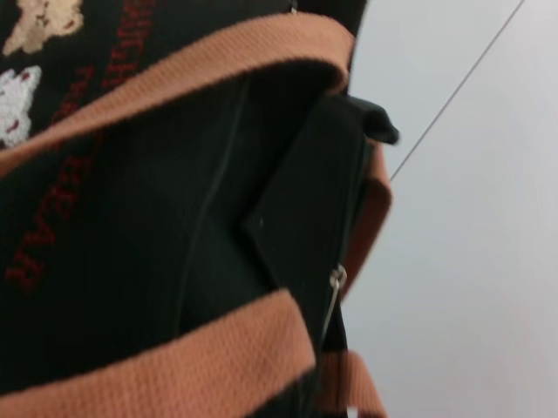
Operator: how far past the surface at <506, 385> is the surface at <540, 61>, depth-wise
Robot: Roughly 97 mm farther from the camera.
Operator: Can you estimate how far the surface at <487, 242> is from the surface at <432, 342>?
Robot: Roughly 118 mm in a straight line.
Operator: Tell me the distance between the camera and the surface at <527, 56>.
Robot: The camera is 599 mm from the surface at <527, 56>.
Operator: Which of the two, the surface at <432, 342> or the surface at <395, 91>, is further from the camera?
Robot: The surface at <395, 91> is deeper.
